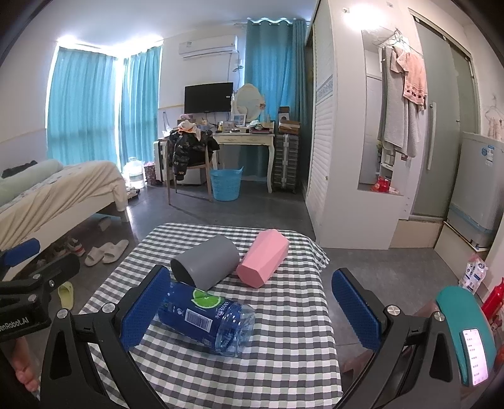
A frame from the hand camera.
measured depth of the blue plastic bottle	17.5 cm
